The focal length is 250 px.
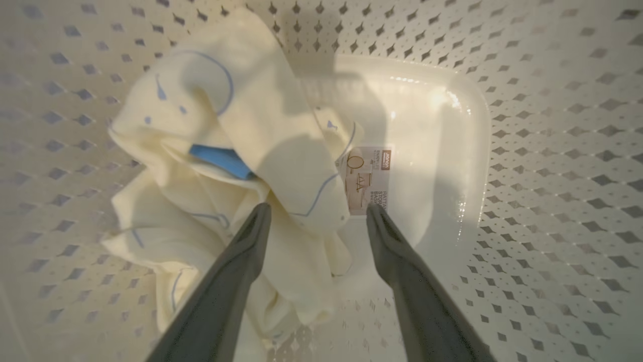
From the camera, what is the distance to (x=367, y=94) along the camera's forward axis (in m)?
0.176

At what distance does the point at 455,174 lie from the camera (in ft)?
0.560

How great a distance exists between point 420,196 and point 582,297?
0.105 meters

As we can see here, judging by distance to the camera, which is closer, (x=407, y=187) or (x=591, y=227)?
(x=591, y=227)

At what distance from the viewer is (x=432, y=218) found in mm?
188

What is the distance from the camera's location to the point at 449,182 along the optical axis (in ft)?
0.574

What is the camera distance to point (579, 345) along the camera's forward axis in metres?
0.094

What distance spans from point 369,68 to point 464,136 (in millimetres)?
79

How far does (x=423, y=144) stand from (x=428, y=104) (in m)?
0.029

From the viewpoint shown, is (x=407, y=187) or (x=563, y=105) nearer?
(x=563, y=105)

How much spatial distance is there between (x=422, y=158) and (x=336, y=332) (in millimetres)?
136

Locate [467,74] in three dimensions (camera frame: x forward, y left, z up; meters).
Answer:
(0.143, -0.088, 0.061)

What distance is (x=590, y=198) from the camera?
97 millimetres

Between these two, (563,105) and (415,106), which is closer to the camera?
(563,105)

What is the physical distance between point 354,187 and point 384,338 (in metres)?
0.101

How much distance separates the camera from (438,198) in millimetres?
183

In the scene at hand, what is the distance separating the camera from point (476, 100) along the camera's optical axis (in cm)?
14.7

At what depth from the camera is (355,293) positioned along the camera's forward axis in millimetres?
182

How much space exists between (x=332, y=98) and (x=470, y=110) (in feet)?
0.295

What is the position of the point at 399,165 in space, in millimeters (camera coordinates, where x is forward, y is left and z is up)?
(190, -61, 8)

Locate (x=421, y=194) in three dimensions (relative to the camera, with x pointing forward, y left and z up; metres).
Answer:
(0.190, -0.078, -0.015)
